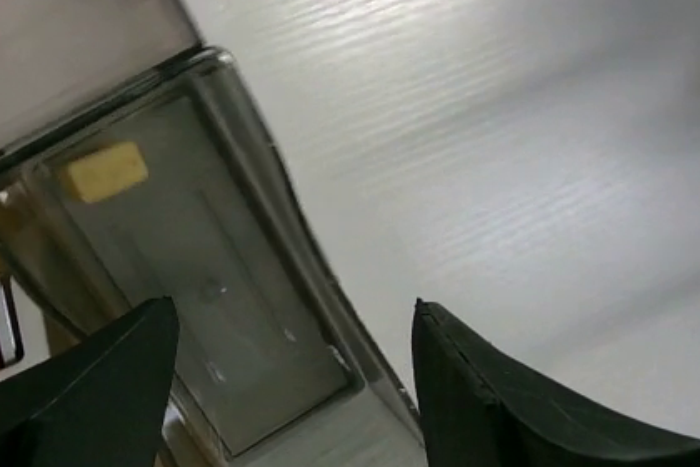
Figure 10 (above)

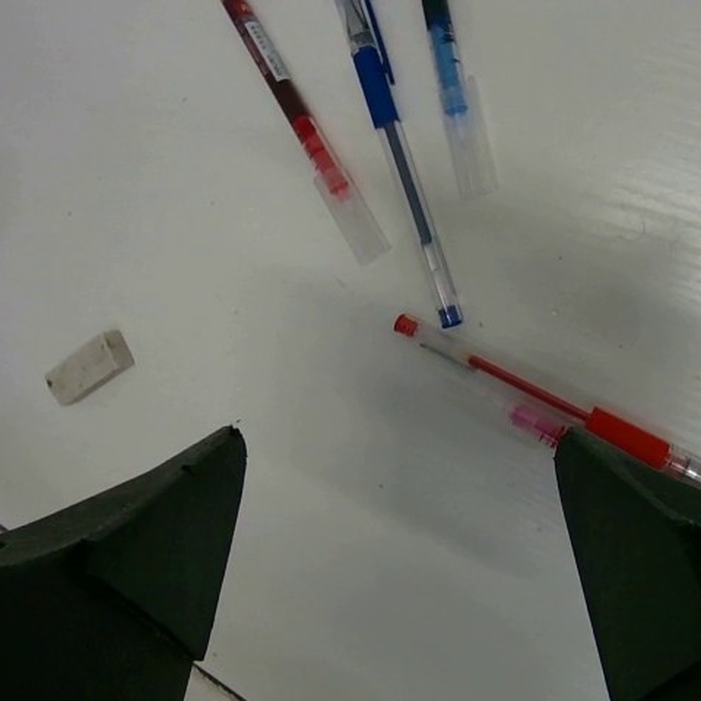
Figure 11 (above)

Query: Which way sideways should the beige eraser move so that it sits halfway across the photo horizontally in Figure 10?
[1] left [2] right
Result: [2] right
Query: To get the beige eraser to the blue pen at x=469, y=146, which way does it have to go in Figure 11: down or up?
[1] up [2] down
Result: [1] up
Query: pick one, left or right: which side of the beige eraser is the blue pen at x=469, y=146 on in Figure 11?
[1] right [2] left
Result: [1] right
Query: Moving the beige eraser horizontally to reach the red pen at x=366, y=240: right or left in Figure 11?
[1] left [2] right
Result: [2] right
